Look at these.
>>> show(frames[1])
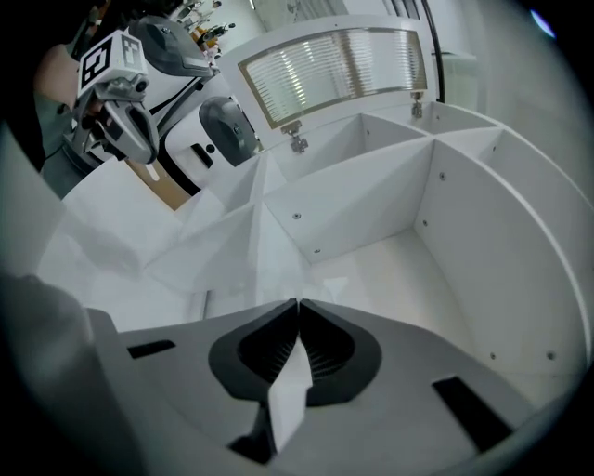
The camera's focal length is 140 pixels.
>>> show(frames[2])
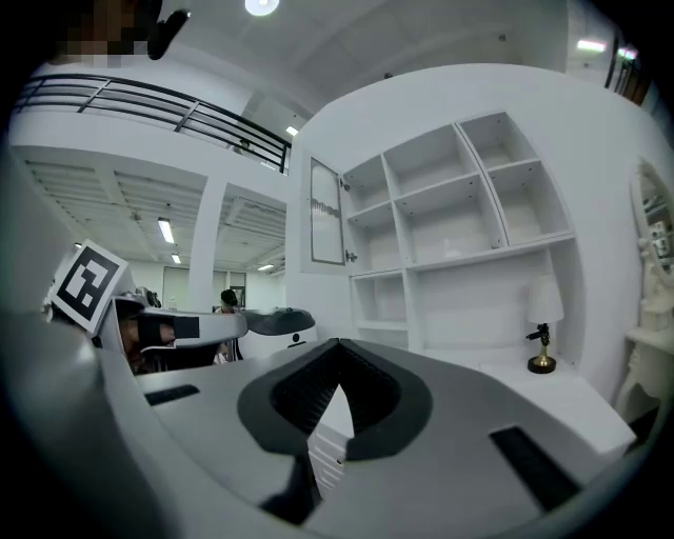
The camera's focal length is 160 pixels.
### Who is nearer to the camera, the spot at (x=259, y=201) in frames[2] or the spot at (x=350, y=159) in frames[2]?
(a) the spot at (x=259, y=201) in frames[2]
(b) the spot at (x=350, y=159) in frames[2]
b

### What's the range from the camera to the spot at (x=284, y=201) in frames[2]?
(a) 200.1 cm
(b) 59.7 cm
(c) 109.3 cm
a

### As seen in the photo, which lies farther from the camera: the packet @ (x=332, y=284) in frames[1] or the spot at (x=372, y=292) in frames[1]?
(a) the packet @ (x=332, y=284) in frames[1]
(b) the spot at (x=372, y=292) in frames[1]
a

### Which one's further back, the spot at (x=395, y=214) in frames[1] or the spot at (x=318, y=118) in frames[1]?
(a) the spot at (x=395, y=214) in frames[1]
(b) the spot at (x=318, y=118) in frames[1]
b

